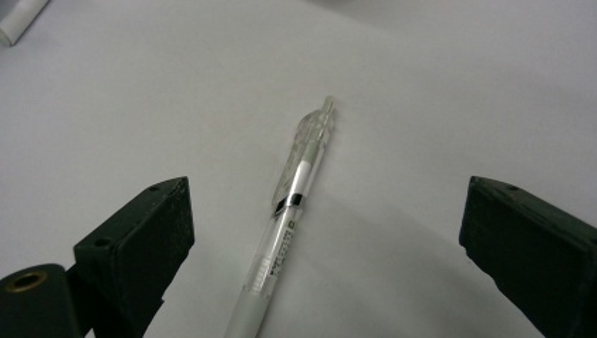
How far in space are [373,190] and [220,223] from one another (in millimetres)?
70

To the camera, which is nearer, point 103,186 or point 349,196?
point 349,196

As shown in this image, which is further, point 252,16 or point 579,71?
point 252,16

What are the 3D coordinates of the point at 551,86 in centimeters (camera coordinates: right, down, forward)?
(11.9, -3.8, 14.2)

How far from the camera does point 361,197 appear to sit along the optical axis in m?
0.134

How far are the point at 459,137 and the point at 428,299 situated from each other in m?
0.072

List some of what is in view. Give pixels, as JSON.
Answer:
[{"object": "clear pen", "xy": [292, 217]}]

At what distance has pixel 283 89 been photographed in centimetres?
16.7

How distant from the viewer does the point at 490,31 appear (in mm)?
161

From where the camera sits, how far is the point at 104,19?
0.223 metres

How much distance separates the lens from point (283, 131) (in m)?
0.155

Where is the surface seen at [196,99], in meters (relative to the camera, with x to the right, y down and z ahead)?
(-0.058, -0.039, 0.174)

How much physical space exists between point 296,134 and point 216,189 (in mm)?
47

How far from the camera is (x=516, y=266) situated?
7.1 cm

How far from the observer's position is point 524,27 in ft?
0.521

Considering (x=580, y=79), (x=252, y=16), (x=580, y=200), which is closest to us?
(x=580, y=200)

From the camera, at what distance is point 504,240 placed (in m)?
0.074

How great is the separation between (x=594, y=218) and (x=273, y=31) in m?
0.179
